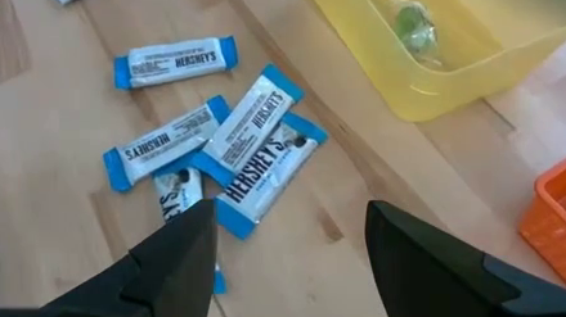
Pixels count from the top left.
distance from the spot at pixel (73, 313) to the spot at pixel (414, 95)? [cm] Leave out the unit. 25
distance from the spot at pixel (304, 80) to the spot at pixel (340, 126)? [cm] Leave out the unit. 5
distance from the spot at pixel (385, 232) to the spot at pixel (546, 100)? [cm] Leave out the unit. 27
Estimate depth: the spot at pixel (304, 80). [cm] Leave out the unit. 31
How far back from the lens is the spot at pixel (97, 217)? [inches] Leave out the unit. 10
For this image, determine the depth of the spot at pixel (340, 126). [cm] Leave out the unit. 30
